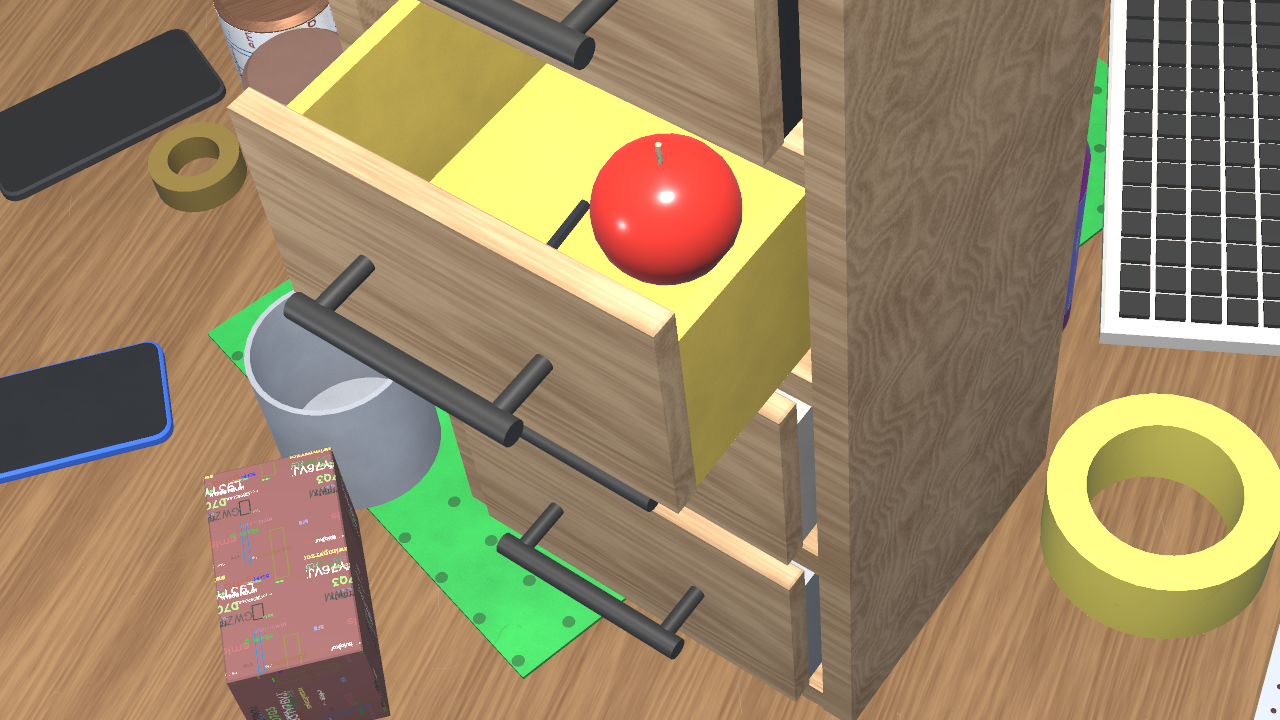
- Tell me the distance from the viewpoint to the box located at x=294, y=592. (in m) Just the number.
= 0.985
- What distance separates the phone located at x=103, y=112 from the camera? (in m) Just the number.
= 1.276
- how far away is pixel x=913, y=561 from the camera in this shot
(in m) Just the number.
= 0.949
